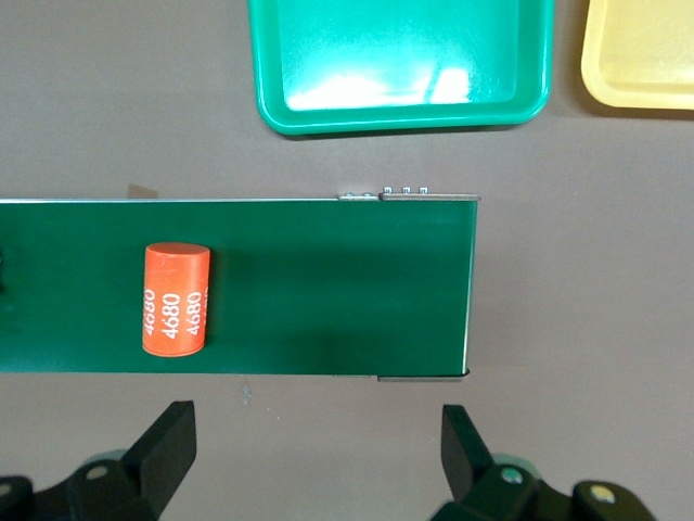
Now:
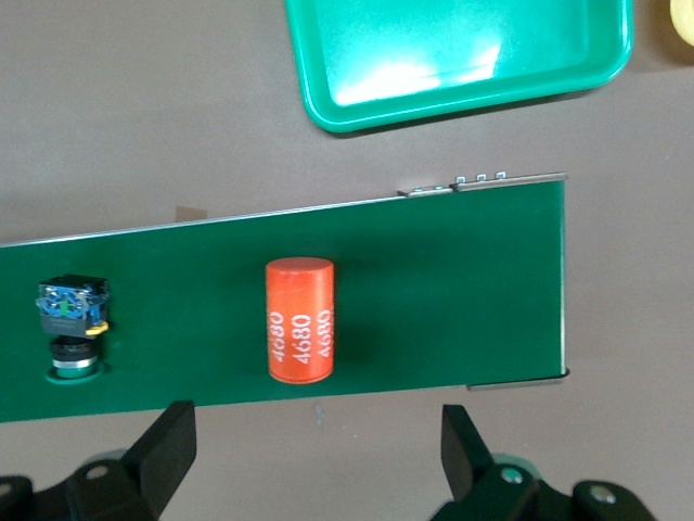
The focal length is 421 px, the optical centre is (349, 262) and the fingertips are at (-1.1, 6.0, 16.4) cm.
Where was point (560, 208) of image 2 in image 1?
[471, 226]
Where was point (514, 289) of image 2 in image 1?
[424, 293]
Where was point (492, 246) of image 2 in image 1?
[407, 253]
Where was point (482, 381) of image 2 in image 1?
[388, 372]
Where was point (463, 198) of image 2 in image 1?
[384, 206]
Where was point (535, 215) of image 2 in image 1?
[448, 229]
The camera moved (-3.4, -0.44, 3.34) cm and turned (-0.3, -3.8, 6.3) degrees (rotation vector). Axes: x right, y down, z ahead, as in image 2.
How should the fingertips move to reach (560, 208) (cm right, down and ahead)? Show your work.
Same point in image 1: (471, 226)
Lens distortion: small
With the camera's turn undone = (471, 226) rotated by (0.3, 3.8, -6.3) degrees = (497, 208)
Shift in x = 497 − 560 = -63 px
Pixels from centre = 497 − 349 = 148 px
Depth = (focal length × move right − pixels from centre × move ahead) / shift = (421 × (-3.4) − 148 × 3.34) / (-63) = (-1431.4 − 494.32) / (-63) = -1925.72 / (-63) = 30.6 cm
Right of the camera = (x − centre x) × depth / focal length = (560 − 349) × 30.6 / 421 = 15.3 cm
Down from the camera = (y − centre y) × depth / focal length = (208 − 262) × 30.6 / 421 = -3.9 cm
From the fingertips = (right, down, depth) − fingertips = (15.3, -3.9, 30.6) − (-1.1, 6.0, 16.4) = (16.4, -9.9, 14.2) cm
If I closed now, would that point be between the fingertips? no
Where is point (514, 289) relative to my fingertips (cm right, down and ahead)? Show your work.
Same point in image 1: (424, 293)
Lens distortion: small
With the camera's turn undone = (424, 293) rotated by (0.3, 3.8, -6.3) degrees = (456, 281)
Shift in x = 456 − 514 = -58 px
Pixels from centre = 456 − 349 = 107 px
Depth = (focal length × move right − pixels from centre × move ahead) / shift = (421 × (-3.4) − 107 × 3.34) / (-58) = (-1431.4 − 357.38) / (-58) = -1788.78 / (-58) = 30.8 cm
Right of the camera = (x − centre x) × depth / focal length = (514 − 349) × 30.8 / 421 = 12.1 cm
Down from the camera = (y − centre y) × depth / focal length = (289 − 262) × 30.8 / 421 = 2.0 cm
From the fingertips = (right, down, depth) − fingertips = (12.1, 2.0, 30.8) − (-1.1, 6.0, 16.4) = (13.2, -4.0, 14.4) cm
If I closed now, would that point be between the fingertips? no
